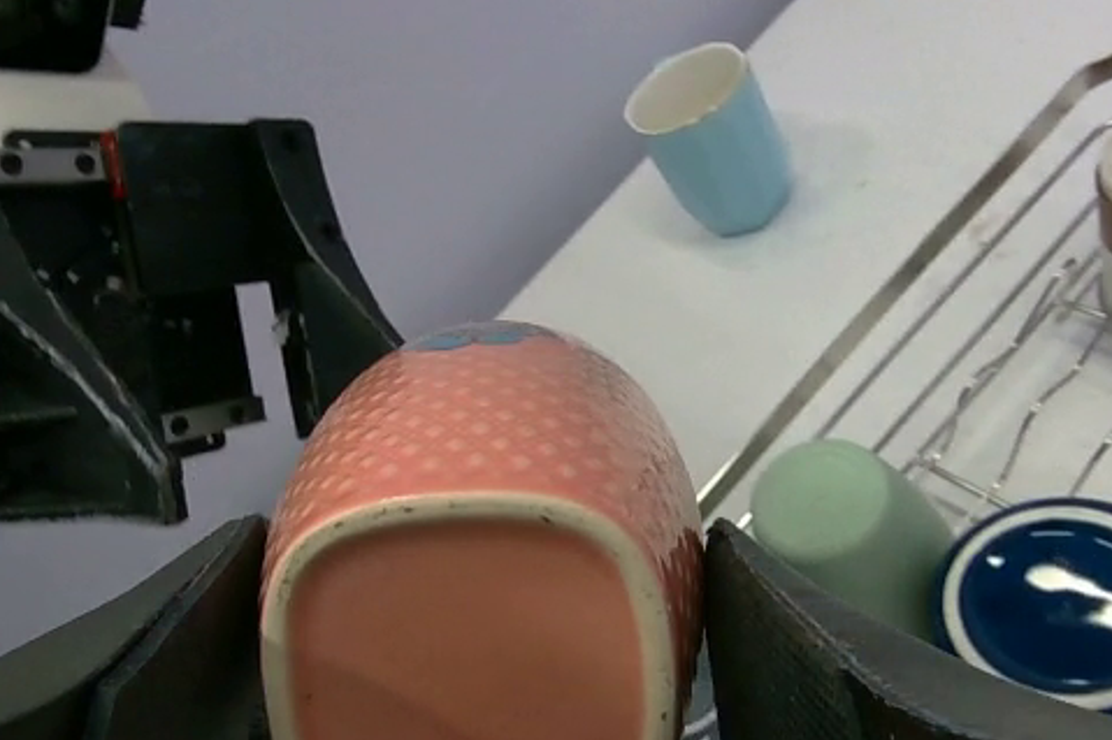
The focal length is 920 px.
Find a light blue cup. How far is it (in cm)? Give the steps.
Pixel: (713, 140)
Edge pixels: (668, 59), (769, 223)
Span in the image = √((769 - 668)² + (223 - 59)²) = 193 px
Actual span ≈ 12.9 cm
Depth = focal length × actual span / span in the image = 920 × 12.9 / 193 = 61.5 cm
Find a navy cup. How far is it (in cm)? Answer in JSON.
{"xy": [1073, 604], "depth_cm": 28.9}
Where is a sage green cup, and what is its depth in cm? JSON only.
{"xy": [846, 523], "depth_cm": 32.7}
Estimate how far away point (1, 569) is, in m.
0.69
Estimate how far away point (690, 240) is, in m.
0.67
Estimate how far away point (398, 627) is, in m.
0.10
